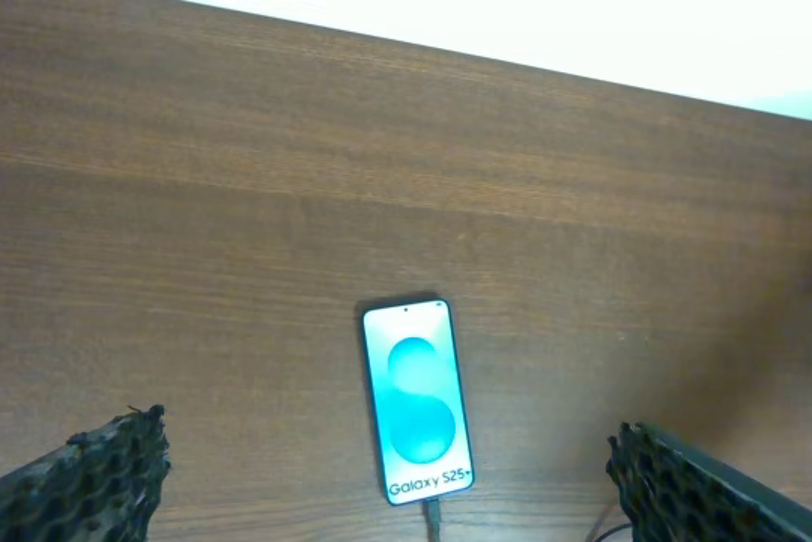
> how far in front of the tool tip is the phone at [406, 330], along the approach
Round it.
0.27 m.
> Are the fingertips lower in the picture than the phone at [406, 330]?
Yes.
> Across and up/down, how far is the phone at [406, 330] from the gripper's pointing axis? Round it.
Right by 0.01 m, then down by 0.15 m.
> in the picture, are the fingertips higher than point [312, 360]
No.
